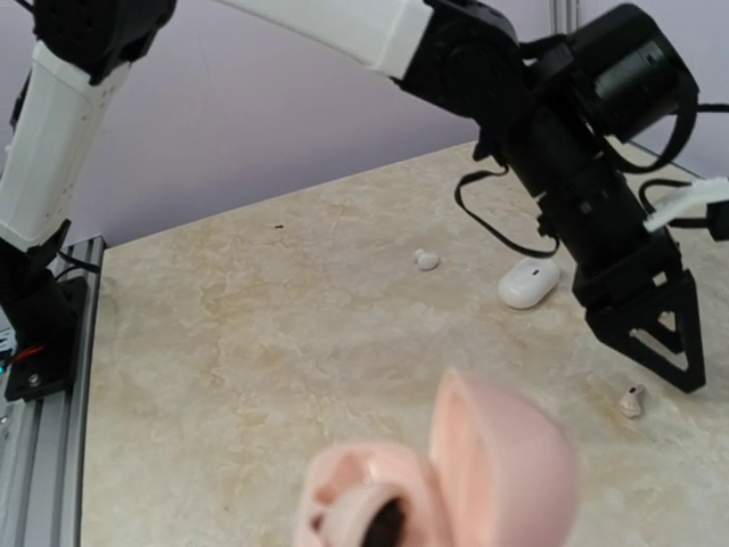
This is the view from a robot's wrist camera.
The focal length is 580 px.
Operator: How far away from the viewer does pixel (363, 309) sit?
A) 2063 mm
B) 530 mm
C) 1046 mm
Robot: B)
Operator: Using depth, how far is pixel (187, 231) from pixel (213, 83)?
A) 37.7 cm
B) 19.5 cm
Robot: B)
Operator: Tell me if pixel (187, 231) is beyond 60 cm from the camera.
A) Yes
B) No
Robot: A)
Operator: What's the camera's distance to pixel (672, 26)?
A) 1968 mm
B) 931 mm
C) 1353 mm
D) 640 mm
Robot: D)
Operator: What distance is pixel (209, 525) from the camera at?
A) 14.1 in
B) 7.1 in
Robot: A)
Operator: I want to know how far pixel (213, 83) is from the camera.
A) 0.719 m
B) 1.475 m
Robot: A)
